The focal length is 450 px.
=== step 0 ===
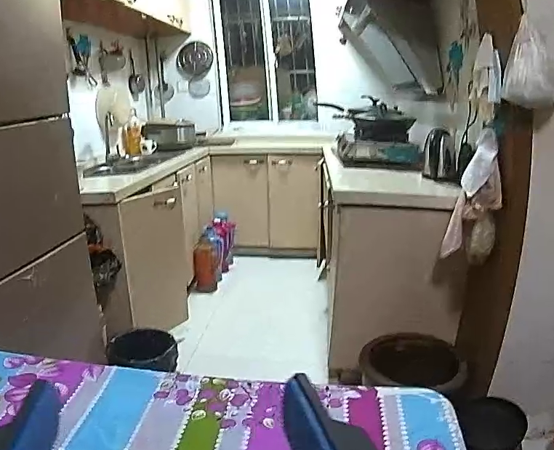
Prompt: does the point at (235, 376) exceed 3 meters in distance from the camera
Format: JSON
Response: {"estimate": false}

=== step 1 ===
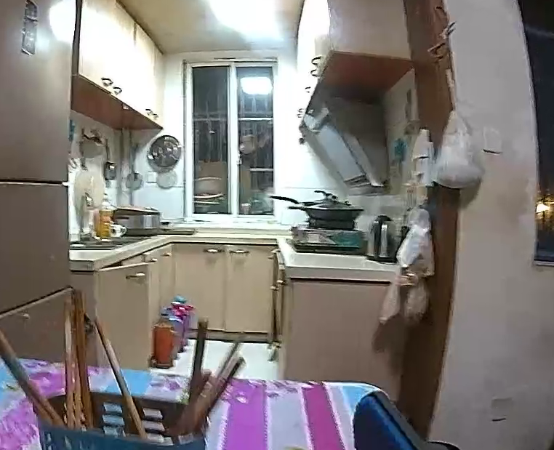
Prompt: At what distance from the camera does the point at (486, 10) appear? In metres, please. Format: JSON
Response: {"estimate_m": 1.45}

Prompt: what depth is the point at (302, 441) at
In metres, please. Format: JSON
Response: {"estimate_m": 0.55}

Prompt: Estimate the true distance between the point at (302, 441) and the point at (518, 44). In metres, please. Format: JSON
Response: {"estimate_m": 1.64}

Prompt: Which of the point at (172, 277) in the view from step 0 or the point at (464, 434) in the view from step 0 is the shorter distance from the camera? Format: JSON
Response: {"estimate": "point at (464, 434) in the view from step 0"}

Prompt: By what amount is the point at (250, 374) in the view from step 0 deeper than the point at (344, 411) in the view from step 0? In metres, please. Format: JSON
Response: {"estimate_m": 1.29}

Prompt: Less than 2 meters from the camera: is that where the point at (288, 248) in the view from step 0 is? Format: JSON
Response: {"estimate": false}

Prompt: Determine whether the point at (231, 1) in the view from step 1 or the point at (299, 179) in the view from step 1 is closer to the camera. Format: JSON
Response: {"estimate": "point at (231, 1) in the view from step 1"}

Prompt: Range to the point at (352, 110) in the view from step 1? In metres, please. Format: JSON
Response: {"estimate_m": 2.36}

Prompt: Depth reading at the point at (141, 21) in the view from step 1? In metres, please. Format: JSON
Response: {"estimate_m": 2.83}

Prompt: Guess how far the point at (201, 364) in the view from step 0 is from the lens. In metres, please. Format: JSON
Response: {"estimate_m": 1.87}

